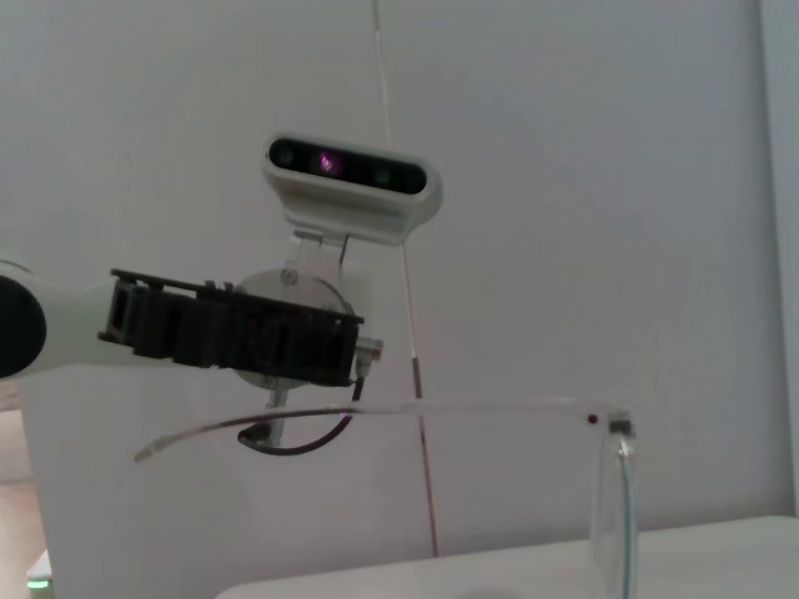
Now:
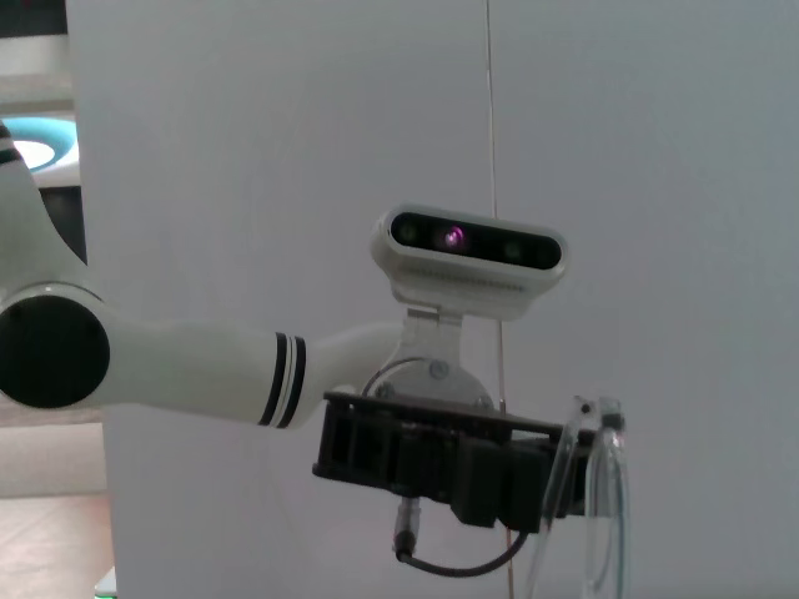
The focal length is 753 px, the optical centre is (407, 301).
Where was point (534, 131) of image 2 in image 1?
[429, 96]
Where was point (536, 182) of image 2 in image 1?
[434, 146]
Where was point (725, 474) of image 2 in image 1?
[621, 405]
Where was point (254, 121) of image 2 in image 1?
[151, 97]
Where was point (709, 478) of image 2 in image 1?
[607, 410]
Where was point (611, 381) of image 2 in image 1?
[514, 329]
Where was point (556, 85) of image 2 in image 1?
[446, 50]
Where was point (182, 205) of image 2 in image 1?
[84, 185]
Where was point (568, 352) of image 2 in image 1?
[474, 305]
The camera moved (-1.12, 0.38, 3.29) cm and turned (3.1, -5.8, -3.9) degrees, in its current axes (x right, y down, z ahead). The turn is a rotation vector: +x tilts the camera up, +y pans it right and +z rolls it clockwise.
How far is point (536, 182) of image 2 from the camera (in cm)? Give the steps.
In image 1: (434, 146)
Lens distortion: small
With the camera's turn undone = (434, 146) rotated by (-3.1, 5.8, 3.9) degrees = (519, 192)
Disparity in x = 519 - 536 = -17 px
Pixels from centre = 519 - 407 = 112 px
Depth = (focal length * move right - pixels from centre * move ahead) / disparity = (753 * (-1.12) - 112 * 3.29) / (-17) = (-843.36 - 368.48) / (-17) = -1211.84 / (-17) = 71.3 cm
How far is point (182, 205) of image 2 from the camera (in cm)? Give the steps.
In image 1: (84, 185)
Lens distortion: small
With the camera's turn undone = (84, 185) rotated by (-3.1, 5.8, 3.9) degrees = (180, 212)
Disparity in y = 212 - 205 = 7 px, too small to triangulate
Depth ~ 74.2 cm
